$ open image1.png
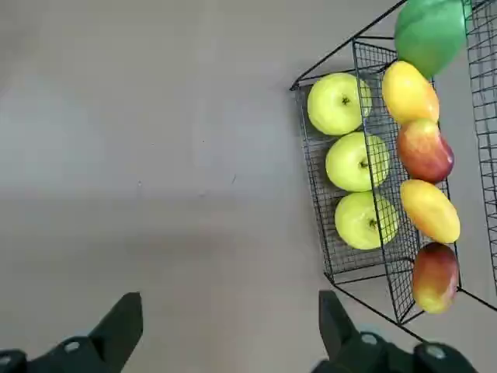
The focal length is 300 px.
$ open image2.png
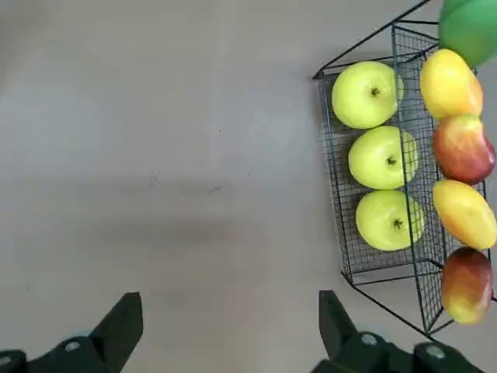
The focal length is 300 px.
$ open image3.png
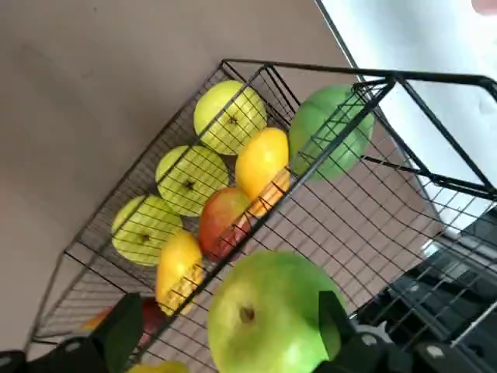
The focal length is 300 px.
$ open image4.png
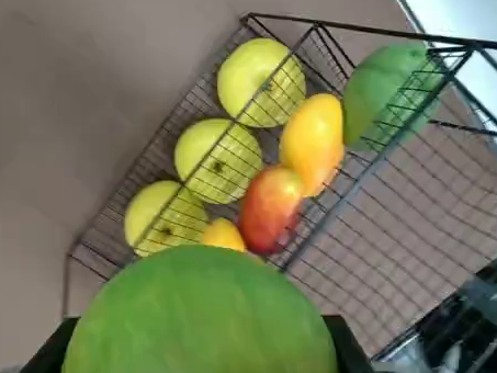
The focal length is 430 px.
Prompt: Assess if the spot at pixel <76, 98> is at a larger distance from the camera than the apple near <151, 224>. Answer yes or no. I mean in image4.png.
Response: Yes

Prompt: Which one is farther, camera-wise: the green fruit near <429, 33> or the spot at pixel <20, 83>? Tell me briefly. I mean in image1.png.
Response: The spot at pixel <20, 83> is further away.

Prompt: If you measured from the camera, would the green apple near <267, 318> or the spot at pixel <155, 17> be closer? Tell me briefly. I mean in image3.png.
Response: Should be the green apple near <267, 318>.

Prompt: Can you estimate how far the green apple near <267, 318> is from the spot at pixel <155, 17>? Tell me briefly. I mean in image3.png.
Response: ~489 millimeters

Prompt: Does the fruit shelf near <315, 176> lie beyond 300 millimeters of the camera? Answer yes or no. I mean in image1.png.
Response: Yes

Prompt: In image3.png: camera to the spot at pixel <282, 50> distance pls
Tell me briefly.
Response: Roughly 509 millimeters.

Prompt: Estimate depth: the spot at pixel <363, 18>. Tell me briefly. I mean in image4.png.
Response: Close to 597 millimeters.

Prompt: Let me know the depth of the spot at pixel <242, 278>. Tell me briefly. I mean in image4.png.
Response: I'd estimate 116 millimeters.

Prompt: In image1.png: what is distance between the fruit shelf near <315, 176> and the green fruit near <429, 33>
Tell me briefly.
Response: The distance is about 321 millimeters.

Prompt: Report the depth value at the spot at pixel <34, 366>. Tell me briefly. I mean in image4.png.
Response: 109 millimeters.

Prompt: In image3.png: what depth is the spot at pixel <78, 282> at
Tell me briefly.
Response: Around 541 millimeters.

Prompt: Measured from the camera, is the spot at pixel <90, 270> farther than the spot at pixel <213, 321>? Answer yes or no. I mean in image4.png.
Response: Yes

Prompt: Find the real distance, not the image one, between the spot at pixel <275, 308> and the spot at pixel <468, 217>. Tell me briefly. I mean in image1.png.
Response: It's about 449 millimeters.

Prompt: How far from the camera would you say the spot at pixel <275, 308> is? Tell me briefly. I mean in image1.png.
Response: I'd estimate 634 millimeters.

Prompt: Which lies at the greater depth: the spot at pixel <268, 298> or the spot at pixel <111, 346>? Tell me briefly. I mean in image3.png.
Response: The spot at pixel <268, 298> is more distant.

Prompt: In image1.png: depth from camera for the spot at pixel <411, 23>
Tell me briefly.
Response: 346 millimeters, roughly.

